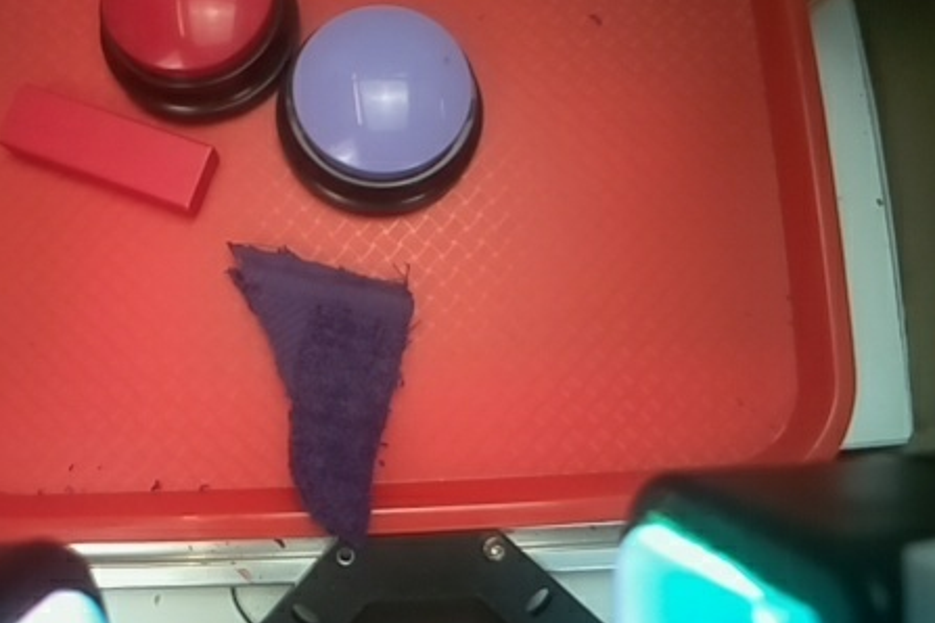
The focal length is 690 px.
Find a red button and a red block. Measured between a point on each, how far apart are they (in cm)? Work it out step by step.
Red button: pixel (195, 3), depth ≈ 27.4 cm
Red block: pixel (105, 151), depth ≈ 28.9 cm
Gap across the image ≈ 7.0 cm
Depth gap = 28.9 - 27.4 = 1.5 cm
Distance = √(gap across the image² + depth gap²) = √(7.0² + 1.5²) = 7.2 cm
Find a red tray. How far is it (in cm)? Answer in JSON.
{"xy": [777, 143], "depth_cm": 30.8}
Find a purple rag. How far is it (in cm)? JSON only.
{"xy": [329, 371], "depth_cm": 27.9}
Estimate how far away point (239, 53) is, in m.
0.28
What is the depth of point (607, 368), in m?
0.30
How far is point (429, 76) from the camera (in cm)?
27.0
